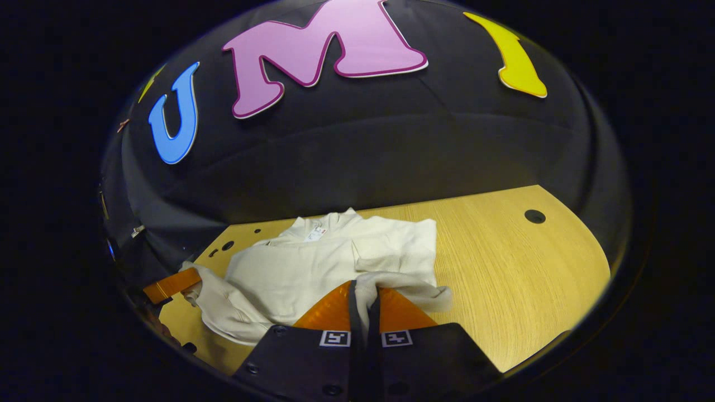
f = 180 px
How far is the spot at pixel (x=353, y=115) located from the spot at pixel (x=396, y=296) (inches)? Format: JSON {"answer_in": 11.7}
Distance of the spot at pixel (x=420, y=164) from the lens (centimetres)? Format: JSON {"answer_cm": 34.0}
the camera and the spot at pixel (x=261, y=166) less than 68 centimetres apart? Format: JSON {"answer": true}
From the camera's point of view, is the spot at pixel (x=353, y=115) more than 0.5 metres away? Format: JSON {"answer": false}
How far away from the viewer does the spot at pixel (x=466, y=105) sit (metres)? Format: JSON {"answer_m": 0.232}
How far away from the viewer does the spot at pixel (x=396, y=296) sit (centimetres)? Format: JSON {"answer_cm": 11.6}
